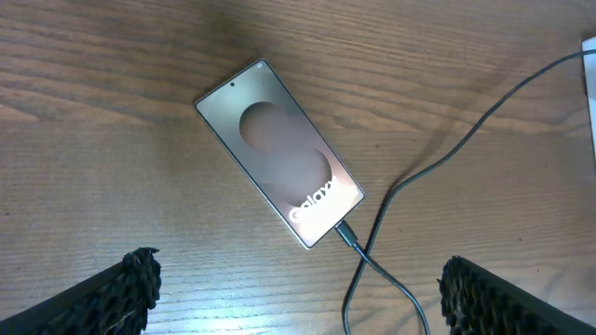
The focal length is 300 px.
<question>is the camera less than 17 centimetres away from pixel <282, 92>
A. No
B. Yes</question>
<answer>A</answer>
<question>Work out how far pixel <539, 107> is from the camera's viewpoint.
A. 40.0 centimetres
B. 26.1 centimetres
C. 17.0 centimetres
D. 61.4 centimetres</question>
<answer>A</answer>
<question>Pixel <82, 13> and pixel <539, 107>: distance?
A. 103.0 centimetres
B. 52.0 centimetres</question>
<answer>B</answer>
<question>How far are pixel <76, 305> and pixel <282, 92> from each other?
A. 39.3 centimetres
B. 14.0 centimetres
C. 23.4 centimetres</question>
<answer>C</answer>
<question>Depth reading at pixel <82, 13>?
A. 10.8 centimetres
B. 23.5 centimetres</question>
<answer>B</answer>
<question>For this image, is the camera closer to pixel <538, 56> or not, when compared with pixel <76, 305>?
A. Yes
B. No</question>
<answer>B</answer>
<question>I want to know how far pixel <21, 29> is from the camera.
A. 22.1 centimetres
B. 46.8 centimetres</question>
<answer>A</answer>
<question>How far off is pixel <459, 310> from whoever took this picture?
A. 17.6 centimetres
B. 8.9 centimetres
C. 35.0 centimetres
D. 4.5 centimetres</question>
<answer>B</answer>
